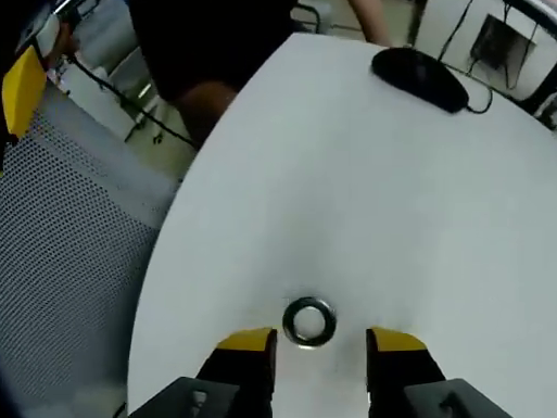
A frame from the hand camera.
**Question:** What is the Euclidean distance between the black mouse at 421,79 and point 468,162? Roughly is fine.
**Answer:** approx 10 cm

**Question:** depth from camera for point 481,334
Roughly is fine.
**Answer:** Its depth is about 10 cm.

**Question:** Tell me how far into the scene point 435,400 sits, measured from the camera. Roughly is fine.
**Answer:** Roughly 4 cm.

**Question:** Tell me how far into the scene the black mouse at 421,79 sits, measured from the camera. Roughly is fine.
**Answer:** Around 18 cm.

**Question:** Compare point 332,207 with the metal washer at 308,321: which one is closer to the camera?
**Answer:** The metal washer at 308,321 is closer.

